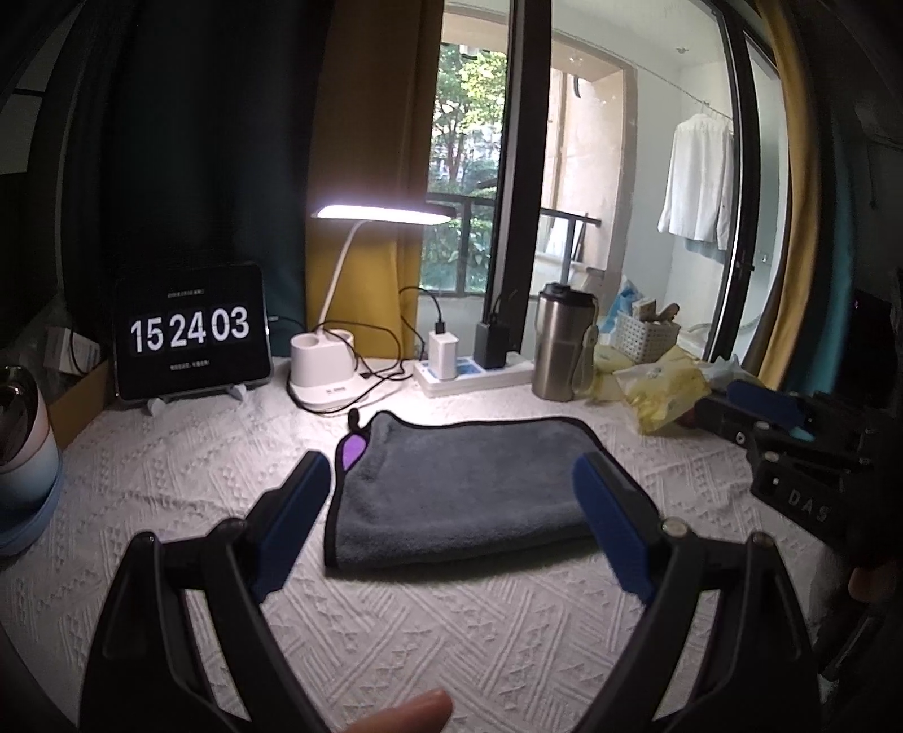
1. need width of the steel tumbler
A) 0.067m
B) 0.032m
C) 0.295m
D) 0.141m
A) 0.067m
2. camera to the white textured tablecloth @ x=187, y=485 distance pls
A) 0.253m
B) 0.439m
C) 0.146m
A) 0.253m
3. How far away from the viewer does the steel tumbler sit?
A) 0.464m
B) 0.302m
A) 0.464m
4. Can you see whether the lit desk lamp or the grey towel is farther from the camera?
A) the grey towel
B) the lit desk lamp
B) the lit desk lamp
